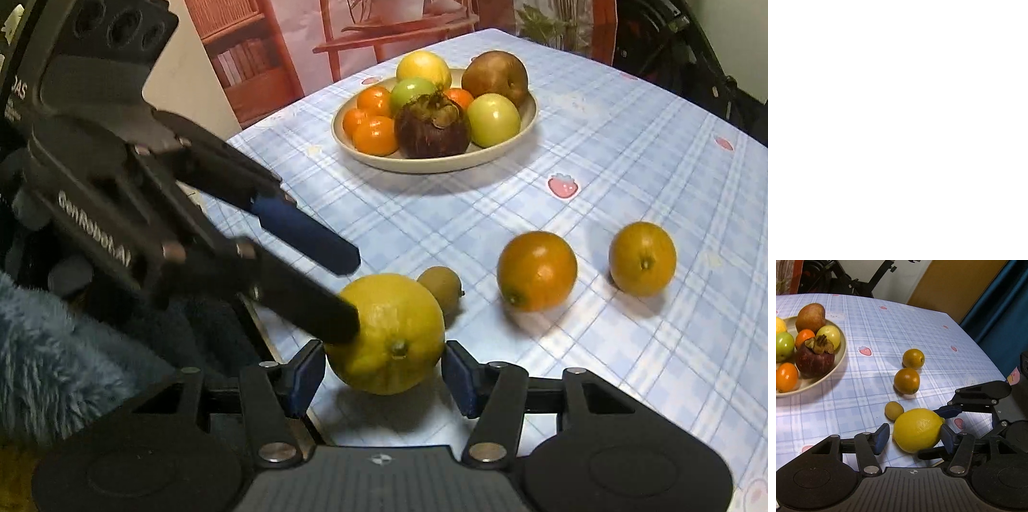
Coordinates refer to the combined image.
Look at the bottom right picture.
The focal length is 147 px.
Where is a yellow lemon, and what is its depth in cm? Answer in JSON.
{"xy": [918, 429], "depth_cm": 13.8}
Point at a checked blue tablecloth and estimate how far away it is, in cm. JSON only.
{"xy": [878, 328], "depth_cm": 30.1}
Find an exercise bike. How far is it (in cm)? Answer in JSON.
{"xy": [854, 281], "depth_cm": 65.4}
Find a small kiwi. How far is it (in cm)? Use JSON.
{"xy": [894, 410], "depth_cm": 17.7}
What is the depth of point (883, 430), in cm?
12.0
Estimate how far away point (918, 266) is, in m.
0.923
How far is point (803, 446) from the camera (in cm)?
11.1
